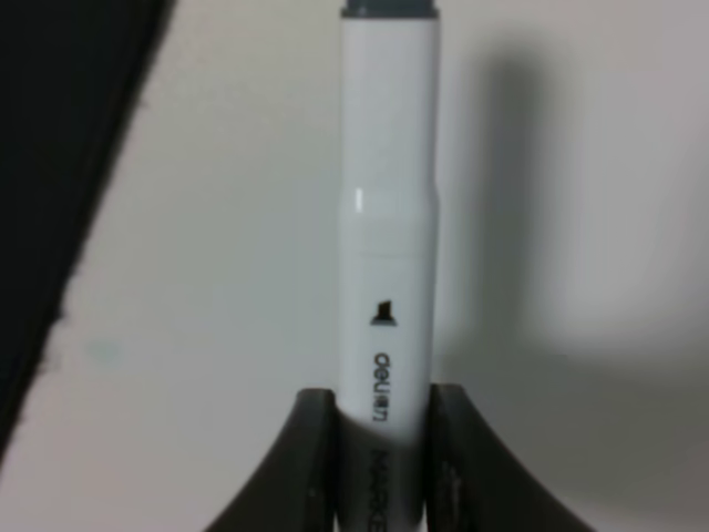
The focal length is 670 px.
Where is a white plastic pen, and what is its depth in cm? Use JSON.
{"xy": [390, 36], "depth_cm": 8.8}
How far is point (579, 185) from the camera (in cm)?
14.7
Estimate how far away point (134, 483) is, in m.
0.19
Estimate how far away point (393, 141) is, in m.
0.09
